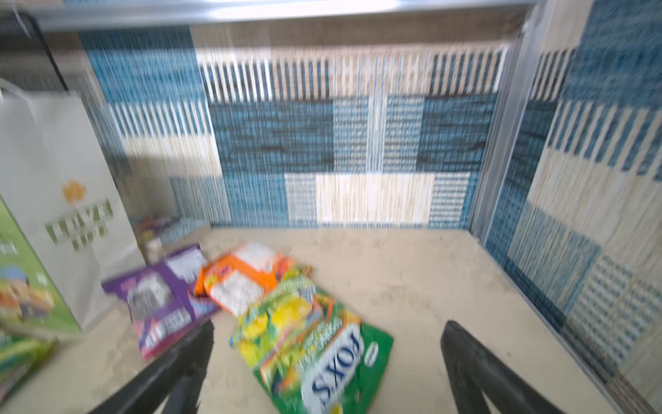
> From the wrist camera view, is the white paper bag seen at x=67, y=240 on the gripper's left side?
yes
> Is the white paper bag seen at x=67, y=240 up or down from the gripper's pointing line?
down
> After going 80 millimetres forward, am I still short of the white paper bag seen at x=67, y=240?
yes
